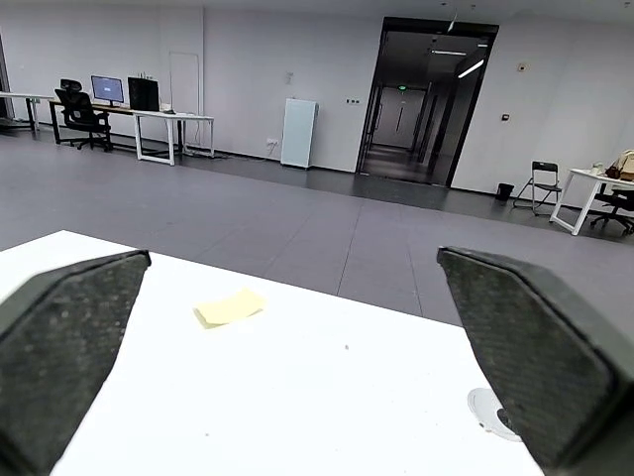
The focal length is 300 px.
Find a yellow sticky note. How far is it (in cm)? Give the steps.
Pixel: (245, 302)
Opposite edges: (198, 318), (260, 297)
Size in the image = sqrt((260 - 198)**2 + (318 - 297)**2) = 65 px
Physical size ~ 9.0 cm
Distance from the camera = focal length * physical size / size in the image = 300 * 9.0 / 65 = 41.5 cm
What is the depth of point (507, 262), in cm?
7.4
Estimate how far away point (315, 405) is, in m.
0.294
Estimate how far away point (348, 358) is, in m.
0.357
